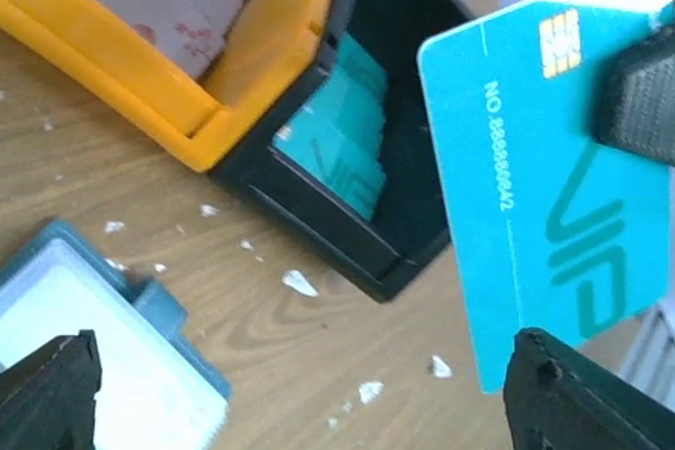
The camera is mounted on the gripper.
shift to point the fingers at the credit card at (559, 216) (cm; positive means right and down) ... 5.4, -0.7
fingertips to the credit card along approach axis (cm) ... 3.6
